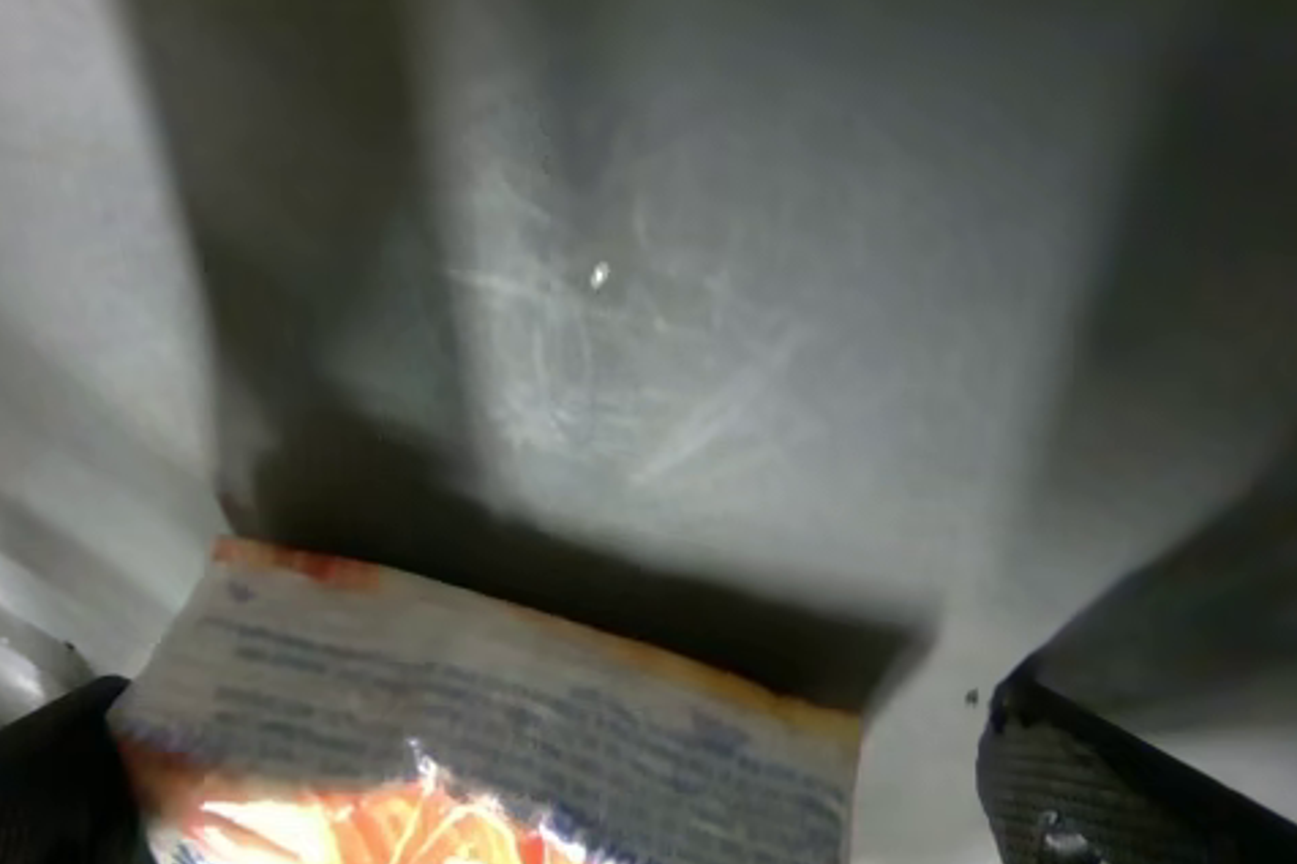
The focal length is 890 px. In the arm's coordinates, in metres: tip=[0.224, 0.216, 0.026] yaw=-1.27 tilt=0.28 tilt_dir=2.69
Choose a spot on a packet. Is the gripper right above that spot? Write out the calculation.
Packet: pixel (399, 742)
Spot straight below the gripper: (551, 728)
Offset right in the image ≈ -0.013 m
Offset up in the image ≈ 0.010 m
Image right, in the arm's axes = (cos(yaw), sin(yaw)) = (cos(-1.27), sin(-1.27)) = (0.296, -0.955)
Image up, in the arm's axes = (-sin(yaw), cos(yaw)) = (0.955, 0.296)
Move = offset right * image right + offset up * image up = -0.013 * (0.296, -0.955) + 0.010 * (0.955, 0.296) = (0.006, 0.015) m
Target = tip + move = (0.224, 0.216) + (0.006, 0.015) = (0.230, 0.231) m
Length of the move = sqrt(0.006^2 + 0.015^2) = 0.016 m
Lined up (within 0.02 m)? 0.016 < 0.02, so yes
